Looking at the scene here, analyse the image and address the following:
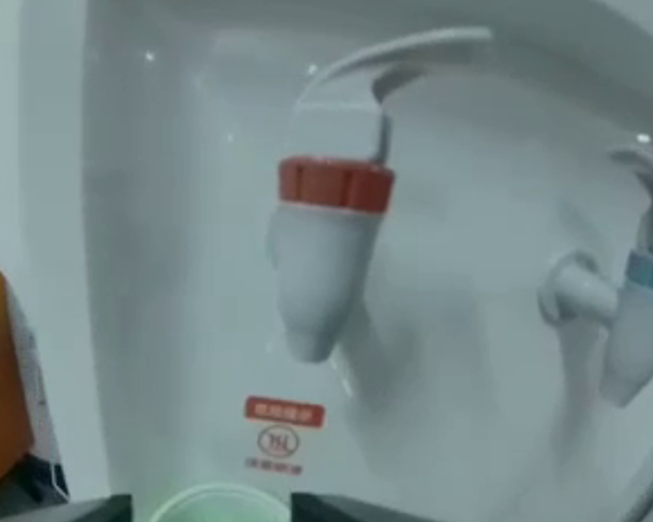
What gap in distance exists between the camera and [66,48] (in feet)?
0.260

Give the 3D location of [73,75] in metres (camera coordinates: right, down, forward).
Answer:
(-0.071, -0.062, 0.082)

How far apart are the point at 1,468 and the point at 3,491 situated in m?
0.160

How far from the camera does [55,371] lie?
3.92 inches

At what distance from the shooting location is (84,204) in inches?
3.62

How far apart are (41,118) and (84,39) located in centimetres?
2.8

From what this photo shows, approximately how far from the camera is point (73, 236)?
0.302 ft

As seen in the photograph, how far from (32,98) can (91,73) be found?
0.84 inches

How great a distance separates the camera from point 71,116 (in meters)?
0.084

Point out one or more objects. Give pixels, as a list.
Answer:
- water dispenser [466,93]
- red tap [333,195]

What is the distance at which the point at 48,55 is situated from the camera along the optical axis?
78 mm

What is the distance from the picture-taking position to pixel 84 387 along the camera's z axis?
4.06 inches

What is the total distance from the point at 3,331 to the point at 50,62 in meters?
0.542

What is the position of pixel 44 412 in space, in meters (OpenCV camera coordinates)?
(-0.504, 0.265, 0.433)

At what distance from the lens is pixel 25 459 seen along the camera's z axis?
1.445 ft
